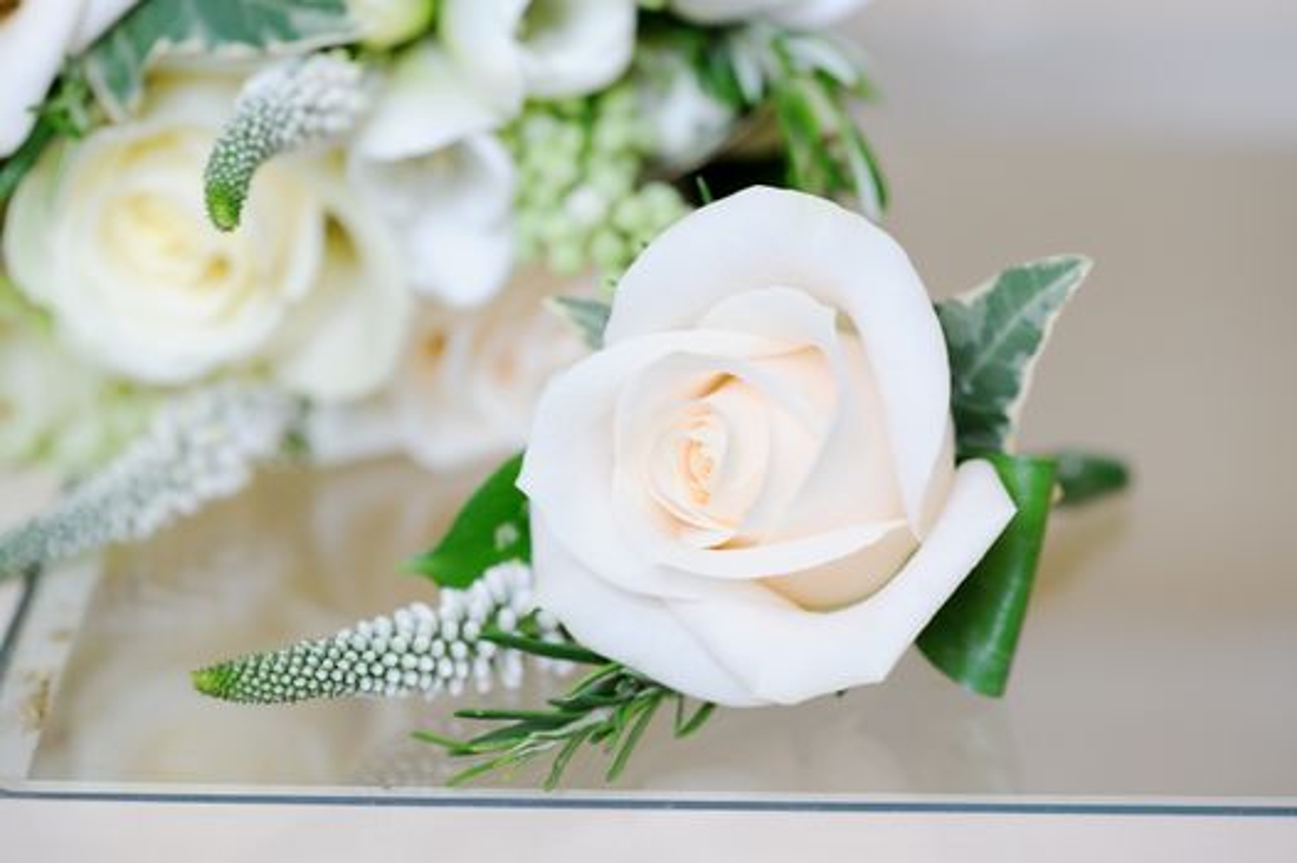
Q1. For this image, determine the depth of the cream rose @ 758,462.
Options: 16.4 cm | 78.6 cm | 35.9 cm | 7.5 cm
A1. 35.9 cm

Q2. Q: distance between the green leaf @ 994,588 and the cream rose @ 758,462?
Options: 1.1 cm | 3.2 cm | 1.9 cm
A2. 3.2 cm

Q3. How far back from the lens is the rosemary sprig @ 568,718?
Options: 36.7 cm | 22.0 cm | 61.4 cm
A3. 36.7 cm

